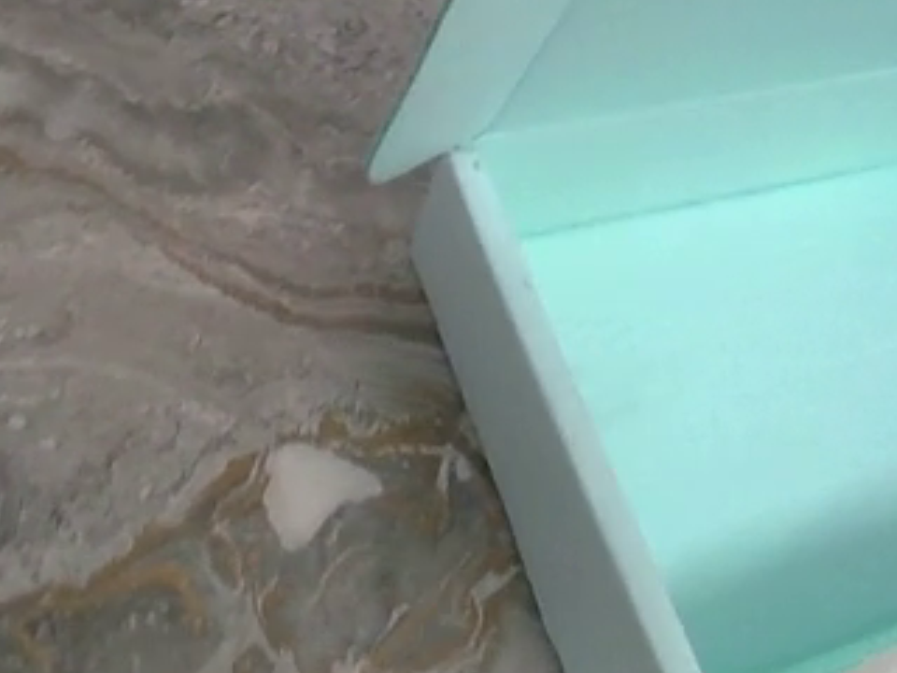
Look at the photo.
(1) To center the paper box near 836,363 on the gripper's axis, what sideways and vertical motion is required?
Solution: right 87 mm, down 60 mm
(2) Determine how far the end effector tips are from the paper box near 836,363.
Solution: about 173 mm
